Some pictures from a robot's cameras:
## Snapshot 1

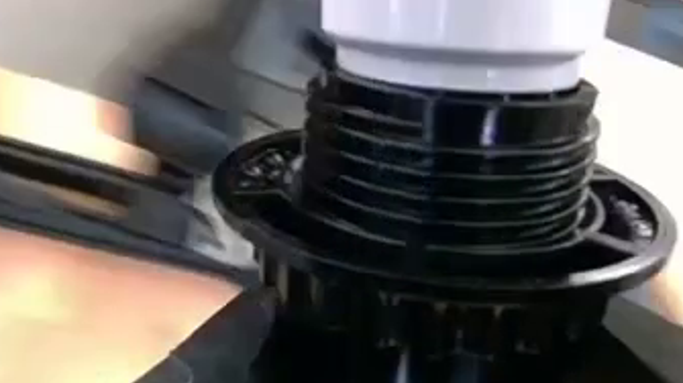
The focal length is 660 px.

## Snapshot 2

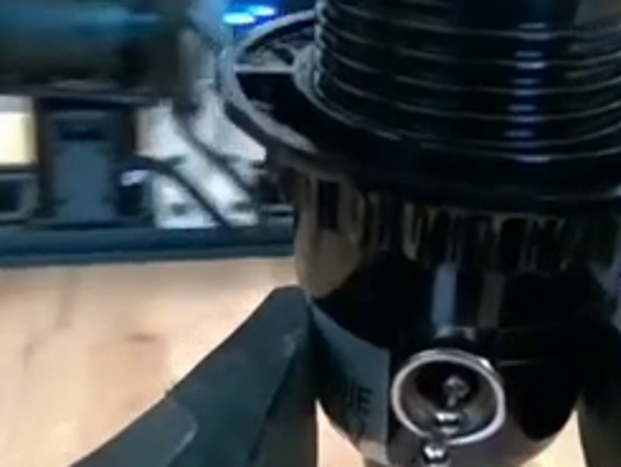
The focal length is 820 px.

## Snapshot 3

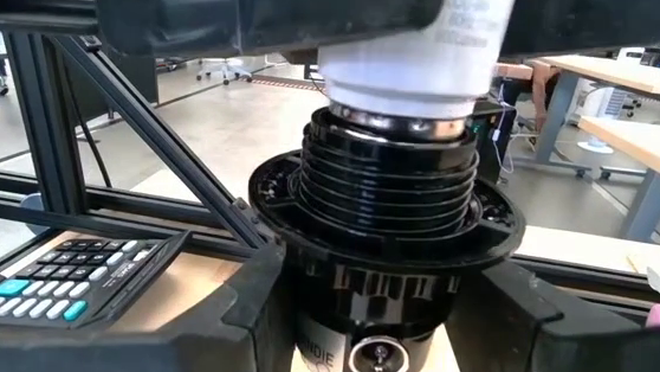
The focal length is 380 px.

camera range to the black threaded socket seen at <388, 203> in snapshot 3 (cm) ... 7
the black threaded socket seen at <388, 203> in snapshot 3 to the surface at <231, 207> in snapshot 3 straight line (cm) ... 31
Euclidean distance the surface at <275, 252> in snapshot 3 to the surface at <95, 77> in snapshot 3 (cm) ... 32
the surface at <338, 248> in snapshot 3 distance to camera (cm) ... 7
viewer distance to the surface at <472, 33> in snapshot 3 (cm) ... 6
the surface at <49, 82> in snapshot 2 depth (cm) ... 36
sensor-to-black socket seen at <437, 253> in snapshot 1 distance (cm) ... 7
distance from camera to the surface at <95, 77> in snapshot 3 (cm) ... 32
